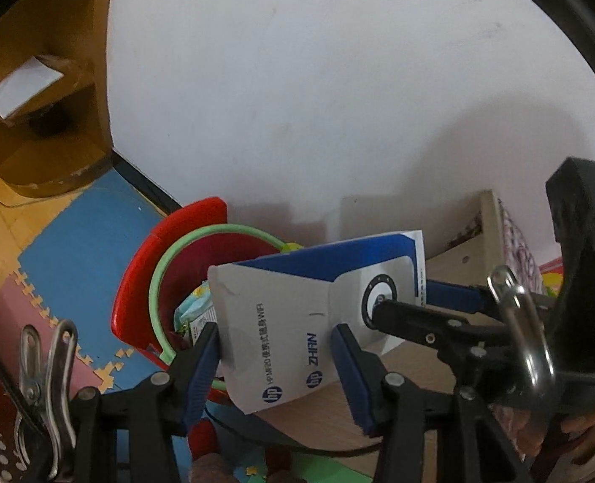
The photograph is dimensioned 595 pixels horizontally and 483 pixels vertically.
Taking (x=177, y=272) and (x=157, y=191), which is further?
(x=157, y=191)

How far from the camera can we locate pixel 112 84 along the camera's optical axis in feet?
1.543

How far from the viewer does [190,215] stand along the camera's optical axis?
37.9cm

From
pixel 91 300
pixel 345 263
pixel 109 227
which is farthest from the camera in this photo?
pixel 109 227

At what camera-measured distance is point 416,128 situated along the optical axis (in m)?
0.303

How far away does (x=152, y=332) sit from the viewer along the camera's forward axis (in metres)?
0.347

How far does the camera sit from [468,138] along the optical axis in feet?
0.886

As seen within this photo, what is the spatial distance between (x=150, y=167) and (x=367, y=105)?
0.665 m

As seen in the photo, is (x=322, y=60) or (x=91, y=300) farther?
(x=91, y=300)

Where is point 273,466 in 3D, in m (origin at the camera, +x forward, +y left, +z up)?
(0.626, 0.062, -0.749)

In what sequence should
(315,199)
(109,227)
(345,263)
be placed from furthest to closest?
(109,227) → (315,199) → (345,263)

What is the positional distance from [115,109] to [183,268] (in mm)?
583

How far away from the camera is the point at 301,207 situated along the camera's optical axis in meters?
0.529

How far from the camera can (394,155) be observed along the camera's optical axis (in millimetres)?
351

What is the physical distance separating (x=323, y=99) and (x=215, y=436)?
91.2 centimetres

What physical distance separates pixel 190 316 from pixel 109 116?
684mm

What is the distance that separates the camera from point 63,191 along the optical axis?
2.142 feet

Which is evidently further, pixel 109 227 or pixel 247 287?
pixel 109 227

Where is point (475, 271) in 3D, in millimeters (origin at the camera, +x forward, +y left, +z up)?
(297, -248, -36)

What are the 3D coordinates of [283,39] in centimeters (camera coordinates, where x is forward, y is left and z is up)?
(28.4, 1.2, 28.5)

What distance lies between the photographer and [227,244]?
41.7 centimetres

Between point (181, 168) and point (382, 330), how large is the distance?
0.650 meters

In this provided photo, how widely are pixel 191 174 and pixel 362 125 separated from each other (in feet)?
1.515
